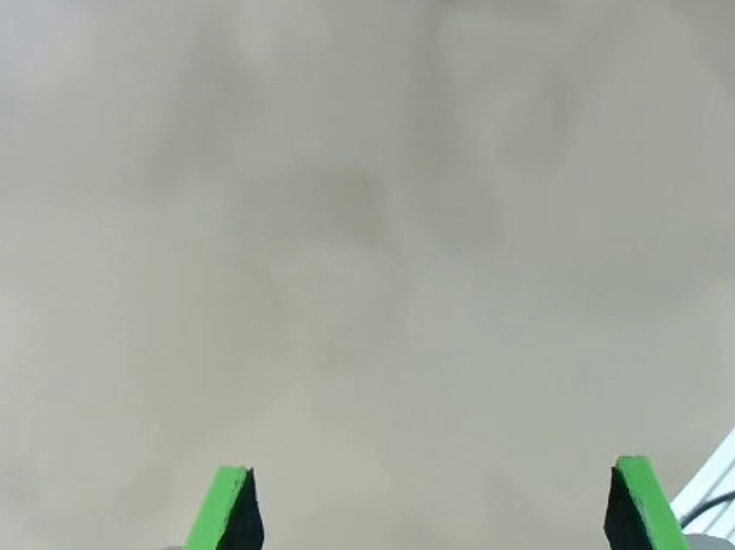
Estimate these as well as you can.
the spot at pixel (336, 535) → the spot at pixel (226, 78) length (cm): 24
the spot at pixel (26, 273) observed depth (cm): 30
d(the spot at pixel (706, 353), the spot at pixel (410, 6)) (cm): 25
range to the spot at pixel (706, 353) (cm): 32
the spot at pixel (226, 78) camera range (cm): 30
